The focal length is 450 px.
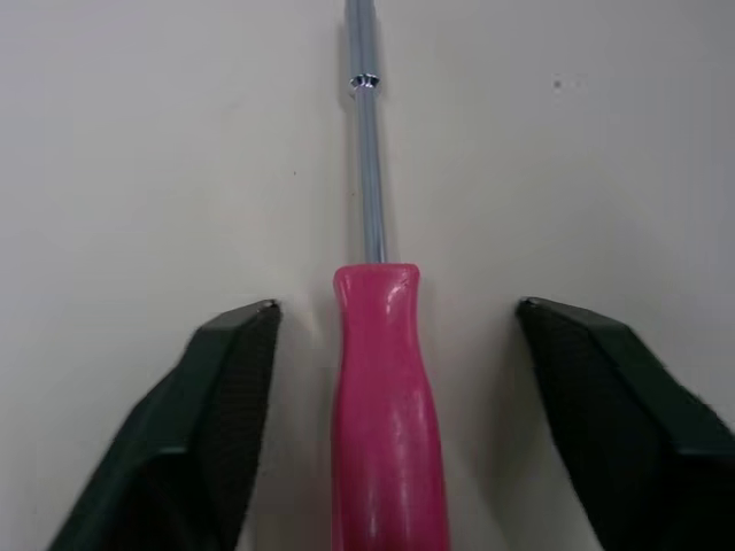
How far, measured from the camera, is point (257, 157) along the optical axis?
4.77 inches

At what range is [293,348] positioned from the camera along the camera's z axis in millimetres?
101

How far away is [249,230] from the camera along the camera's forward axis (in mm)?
113

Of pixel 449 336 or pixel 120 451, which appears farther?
pixel 449 336

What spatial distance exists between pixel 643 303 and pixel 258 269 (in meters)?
0.087

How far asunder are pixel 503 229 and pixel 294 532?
0.261 feet

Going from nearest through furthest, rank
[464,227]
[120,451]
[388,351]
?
[120,451], [388,351], [464,227]

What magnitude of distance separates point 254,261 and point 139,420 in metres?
0.053

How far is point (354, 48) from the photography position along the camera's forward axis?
12.8cm

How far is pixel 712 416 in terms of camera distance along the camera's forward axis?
0.059 metres

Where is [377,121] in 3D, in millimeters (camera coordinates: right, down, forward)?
(3, -42, 122)

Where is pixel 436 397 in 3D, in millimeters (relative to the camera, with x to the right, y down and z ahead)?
(15, 27, 99)

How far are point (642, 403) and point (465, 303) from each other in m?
0.046

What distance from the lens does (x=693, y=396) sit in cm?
6.1

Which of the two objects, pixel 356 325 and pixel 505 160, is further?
pixel 505 160

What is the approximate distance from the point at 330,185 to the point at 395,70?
0.131 feet

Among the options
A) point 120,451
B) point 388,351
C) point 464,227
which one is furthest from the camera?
point 464,227

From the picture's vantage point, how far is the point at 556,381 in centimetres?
8.7

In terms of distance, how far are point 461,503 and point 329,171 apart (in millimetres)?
83

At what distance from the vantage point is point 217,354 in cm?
7.0

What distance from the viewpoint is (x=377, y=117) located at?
12.3 centimetres

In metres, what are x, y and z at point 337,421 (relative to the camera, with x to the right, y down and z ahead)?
(-0.006, 0.028, 0.087)

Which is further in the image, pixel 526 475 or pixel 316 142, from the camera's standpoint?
pixel 316 142
